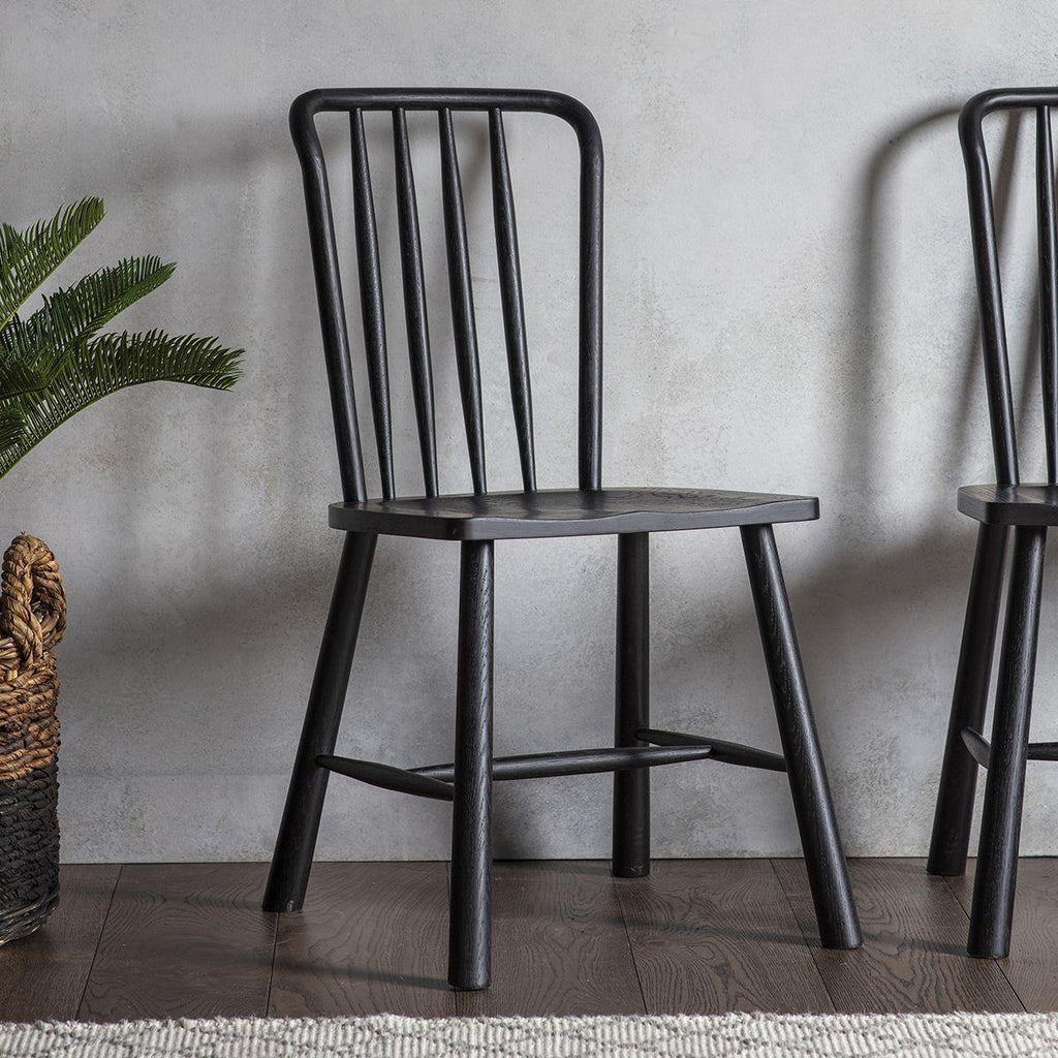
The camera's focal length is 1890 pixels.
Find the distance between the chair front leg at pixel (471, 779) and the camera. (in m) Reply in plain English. The distance between the lens and the chair front leg at pixel (471, 779) is 1.757 metres.
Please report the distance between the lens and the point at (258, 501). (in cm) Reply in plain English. The camera sees the point at (258, 501) at a depth of 211.8 centimetres.
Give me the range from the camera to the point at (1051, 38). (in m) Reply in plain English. The point at (1051, 38) appears at a camera distance of 2.110 metres.
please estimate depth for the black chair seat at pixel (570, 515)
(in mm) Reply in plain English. The distance between the lens and the black chair seat at pixel (570, 515) is 1761 millimetres.
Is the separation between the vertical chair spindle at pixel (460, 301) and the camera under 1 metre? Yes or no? no
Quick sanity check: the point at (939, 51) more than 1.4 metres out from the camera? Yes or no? yes
